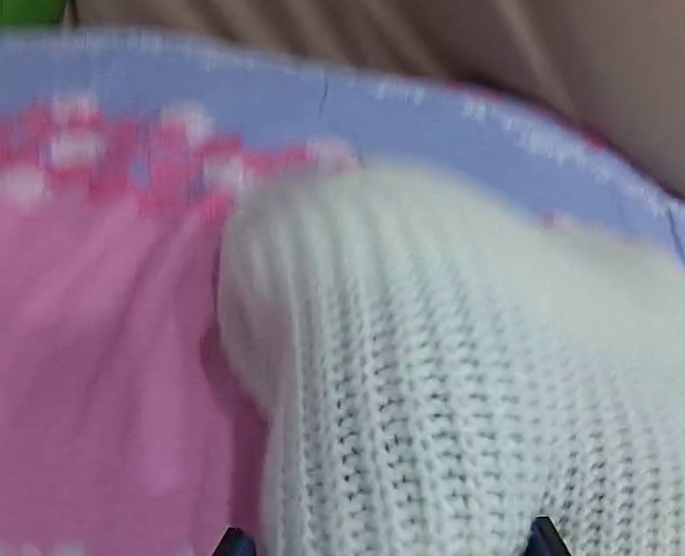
By how much does the camera's distance to pixel [186, 168] exceed its distance to the knitted garment located at [473, 438] (inches)? Number only. -> 7.2
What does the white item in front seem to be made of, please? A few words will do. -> Knitted yarn
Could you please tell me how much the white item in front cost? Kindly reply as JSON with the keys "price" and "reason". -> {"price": null, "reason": "The photo doesn't show what the item cost, so I can't tell."}
Pixel [390, 330] — depth (inches)? Number only. -> 5.0
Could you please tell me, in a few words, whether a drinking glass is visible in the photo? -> No, none is visible.
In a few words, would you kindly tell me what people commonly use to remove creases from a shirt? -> A clothes iron
Compute the depth of pixel [278, 546] in camera coordinates. [inches] Number only. -> 4.1
Order pixel [485, 103] and pixel [371, 553] by distance to the camera: which is closest? -> pixel [371, 553]
